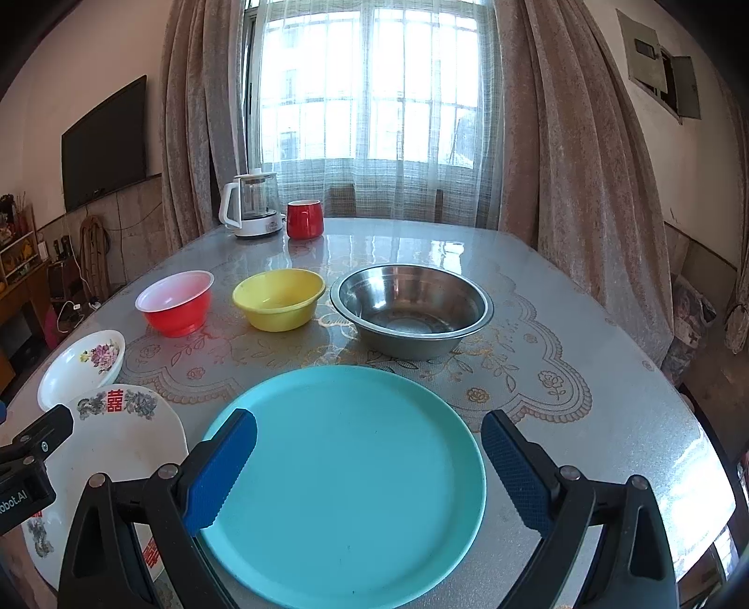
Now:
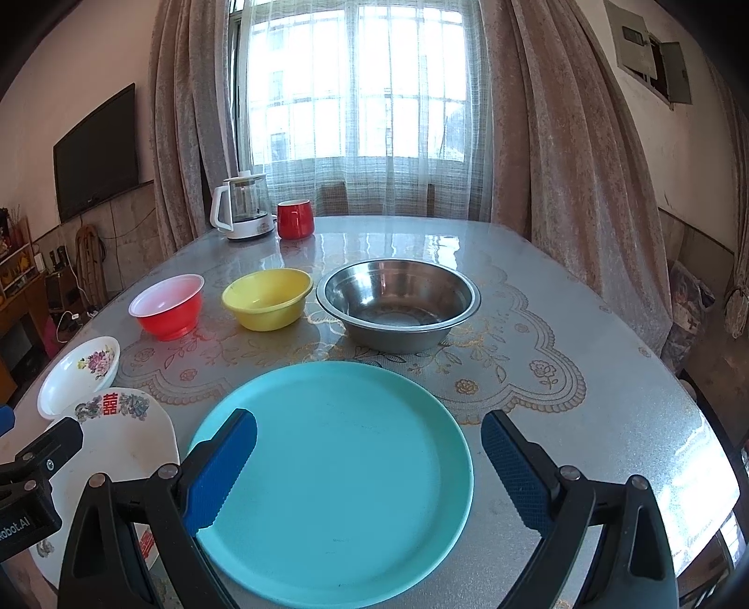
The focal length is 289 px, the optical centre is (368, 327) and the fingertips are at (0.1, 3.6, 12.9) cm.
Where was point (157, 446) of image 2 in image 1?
[164, 445]
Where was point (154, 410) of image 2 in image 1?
[162, 409]
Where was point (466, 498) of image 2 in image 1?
[479, 507]
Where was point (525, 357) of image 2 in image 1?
[534, 367]
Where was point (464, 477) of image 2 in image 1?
[477, 486]
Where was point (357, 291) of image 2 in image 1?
[370, 295]
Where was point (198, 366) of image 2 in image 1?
[206, 364]
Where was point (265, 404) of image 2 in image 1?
[275, 406]
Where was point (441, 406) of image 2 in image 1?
[455, 414]
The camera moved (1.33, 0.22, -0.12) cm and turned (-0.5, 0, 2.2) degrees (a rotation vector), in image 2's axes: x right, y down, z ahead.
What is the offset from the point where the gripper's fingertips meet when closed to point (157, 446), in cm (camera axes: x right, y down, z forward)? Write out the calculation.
Same point in image 1: (164, 445)
Lens distortion: too large to triangulate
Depth ≈ 15.7 cm
Right of the camera ≈ -15.5 cm
Down from the camera ≈ 8.7 cm
Offset = (right, down, depth) - fingertips = (-15.5, 8.7, 15.7) - (0.1, 3.6, 12.9) = (-15.6, 5.1, 2.8) cm
Between the fingers? no
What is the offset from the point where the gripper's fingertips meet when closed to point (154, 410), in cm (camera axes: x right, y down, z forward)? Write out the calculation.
Same point in image 1: (162, 409)
Lens distortion: too large to triangulate
Depth ≈ 17.4 cm
Right of the camera ≈ -16.7 cm
Down from the camera ≈ 6.5 cm
Offset = (right, down, depth) - fingertips = (-16.7, 6.5, 17.4) - (0.1, 3.6, 12.9) = (-16.8, 2.9, 4.5) cm
Between the fingers? no
